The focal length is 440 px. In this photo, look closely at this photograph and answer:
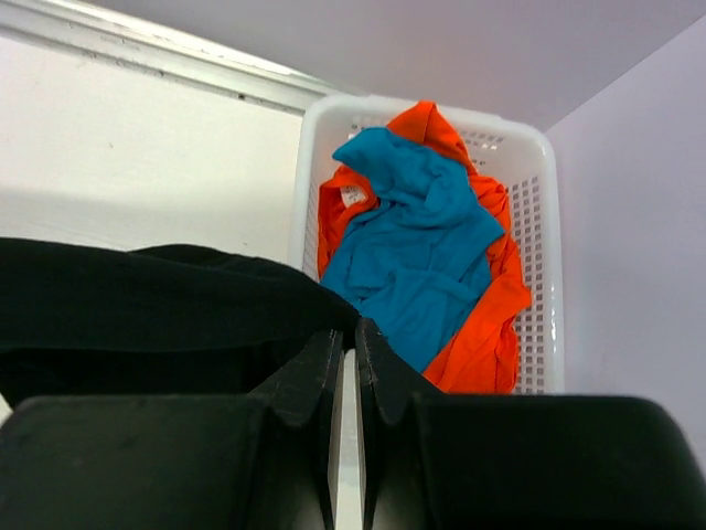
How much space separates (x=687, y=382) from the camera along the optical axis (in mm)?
300

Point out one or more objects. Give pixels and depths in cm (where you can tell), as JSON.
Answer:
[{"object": "black cloth", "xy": [154, 305]}, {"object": "blue t-shirt", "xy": [418, 248], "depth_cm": 45.5}, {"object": "orange t-shirt", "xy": [485, 331], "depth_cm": 45.7}, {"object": "white perforated basket", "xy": [536, 265], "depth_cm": 44.9}]

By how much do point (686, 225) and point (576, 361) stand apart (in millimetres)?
158

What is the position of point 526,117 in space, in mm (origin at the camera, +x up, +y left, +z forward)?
(170, -207, 504)

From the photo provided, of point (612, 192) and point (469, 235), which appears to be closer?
point (612, 192)

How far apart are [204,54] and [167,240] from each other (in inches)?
8.86

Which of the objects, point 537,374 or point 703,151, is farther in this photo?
point 537,374

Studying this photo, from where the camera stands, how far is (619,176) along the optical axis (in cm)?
39.6

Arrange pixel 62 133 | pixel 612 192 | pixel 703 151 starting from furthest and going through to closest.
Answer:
pixel 62 133
pixel 612 192
pixel 703 151

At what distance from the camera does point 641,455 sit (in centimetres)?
3.1

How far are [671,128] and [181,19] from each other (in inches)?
18.67

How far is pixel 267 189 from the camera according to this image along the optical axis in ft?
1.620

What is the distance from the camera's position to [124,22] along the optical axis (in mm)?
483

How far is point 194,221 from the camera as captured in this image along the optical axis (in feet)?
1.547

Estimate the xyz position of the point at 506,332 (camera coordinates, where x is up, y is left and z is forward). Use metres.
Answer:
(-0.074, -0.167, 0.459)

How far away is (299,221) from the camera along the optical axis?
15.33 inches

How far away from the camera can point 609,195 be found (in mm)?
405

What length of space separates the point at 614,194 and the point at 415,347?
243 mm
